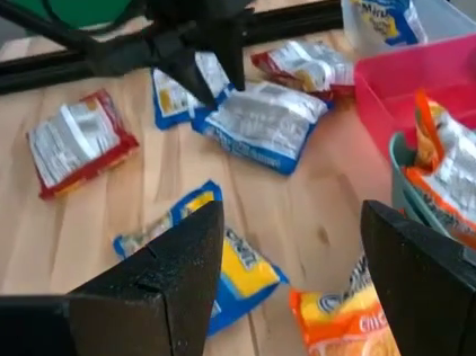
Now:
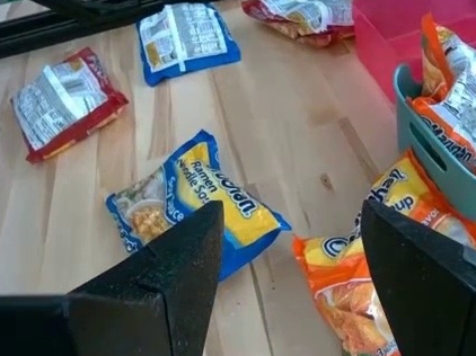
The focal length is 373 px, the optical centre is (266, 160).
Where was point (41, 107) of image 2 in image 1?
[56, 145]
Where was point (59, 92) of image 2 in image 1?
[74, 132]
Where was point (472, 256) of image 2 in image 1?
on the gripper
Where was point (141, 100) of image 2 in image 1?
[151, 144]
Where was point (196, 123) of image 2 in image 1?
[204, 172]
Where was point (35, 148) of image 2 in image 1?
[47, 185]
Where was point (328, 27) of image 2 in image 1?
[331, 86]
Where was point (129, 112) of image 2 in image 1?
[139, 154]
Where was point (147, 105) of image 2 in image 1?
[156, 149]
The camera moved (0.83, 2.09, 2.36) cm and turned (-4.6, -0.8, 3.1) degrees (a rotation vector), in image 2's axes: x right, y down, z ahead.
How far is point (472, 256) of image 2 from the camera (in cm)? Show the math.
Same point in image 1: it moves with the camera, so can't triangulate
Depth by eye ≈ 7.3 cm
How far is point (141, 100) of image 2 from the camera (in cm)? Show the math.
Same point in image 1: (151, 144)
Lens distortion: small
With the camera's turn undone = (151, 144) rotated by (4.6, 0.8, -3.1) degrees = (154, 120)
Shift in y = 120 - 100 = 20 px
Pixels from centre = 120 - 160 = -40 px
Depth = (focal length * move down - pixels from centre * move ahead) / shift = (373 * 2.09 - (-40) * 2.36) / 20 = (779.57 - (-94.4)) / 20 = 873.97 / 20 = 43.7 cm
